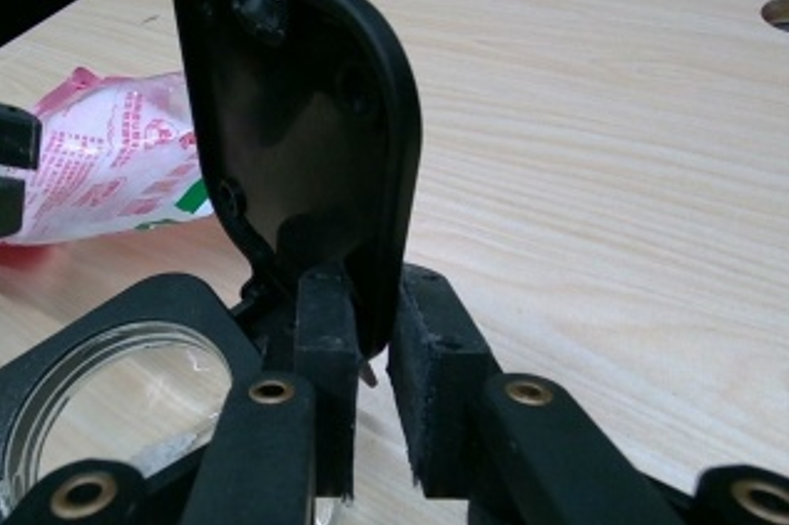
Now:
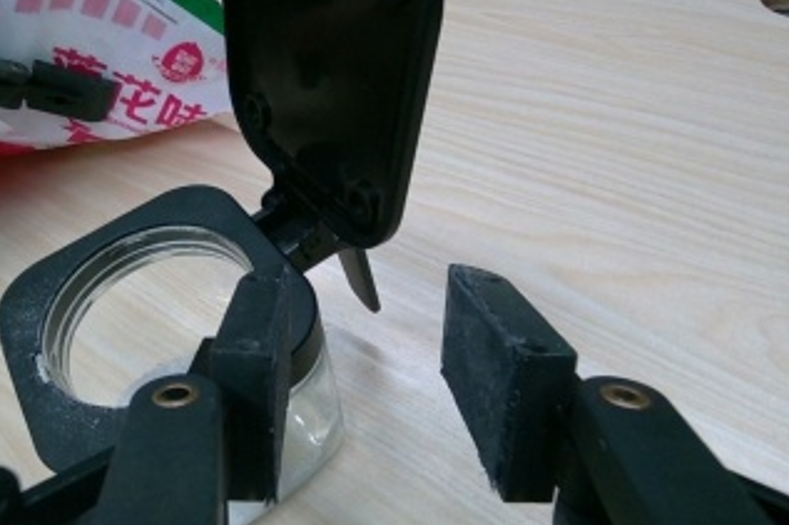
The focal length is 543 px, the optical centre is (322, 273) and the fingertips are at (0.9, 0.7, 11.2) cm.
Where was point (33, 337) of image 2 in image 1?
out of view
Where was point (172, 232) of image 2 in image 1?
[146, 328]
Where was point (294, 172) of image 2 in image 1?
[274, 260]
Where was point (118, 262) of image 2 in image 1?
[91, 359]
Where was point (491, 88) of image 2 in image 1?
[486, 122]
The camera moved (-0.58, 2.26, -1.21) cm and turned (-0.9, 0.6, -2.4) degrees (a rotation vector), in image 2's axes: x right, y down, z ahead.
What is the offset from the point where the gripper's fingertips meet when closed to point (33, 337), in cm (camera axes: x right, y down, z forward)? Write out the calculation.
Match in image 1: out of view, so can't triangulate
Depth by eye ≈ 13.8 cm
Right of the camera = (x − centre x) × depth ÷ focal length = (33 − 322) × 13.8 ÷ 543 = -7.3 cm
Down from the camera = (y − centre y) × depth ÷ focal length = (337 − 273) × 13.8 ÷ 543 = 1.6 cm
Offset = (right, down, depth) − fingertips = (-7.3, 1.6, 13.8) − (0.9, 0.7, 11.2) = (-8.2, 0.9, 2.6) cm
Between the fingers? no
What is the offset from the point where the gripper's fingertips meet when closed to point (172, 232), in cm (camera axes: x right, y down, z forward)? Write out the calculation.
Match in image 1: (146, 328)
Lens distortion: small
Without the rotation = (146, 328) rotated by (0.9, -0.6, 2.4) degrees = (138, 312)
Parallax in y = 312 − 232 = 80 px
Pixels from centre = 312 − 273 = 39 px
Depth = (focal length × move down − pixels from centre × move ahead) ÷ parallax = (543 × 2.26 − 39 × (-1.21)) ÷ 80 = (1227.18 − (-47.19)) ÷ 80 = 1274.37 ÷ 80 = 15.9 cm
Right of the camera = (x − centre x) × depth ÷ focal length = (172 − 322) × 15.9 ÷ 543 = -4.4 cm
Down from the camera = (y − centre y) × depth ÷ focal length = (232 − 273) × 15.9 ÷ 543 = -1.2 cm
Offset = (right, down, depth) − fingertips = (-4.4, -1.2, 15.9) − (0.9, 0.7, 11.2) = (-5.3, -1.9, 4.7) cm
Between the fingers? no
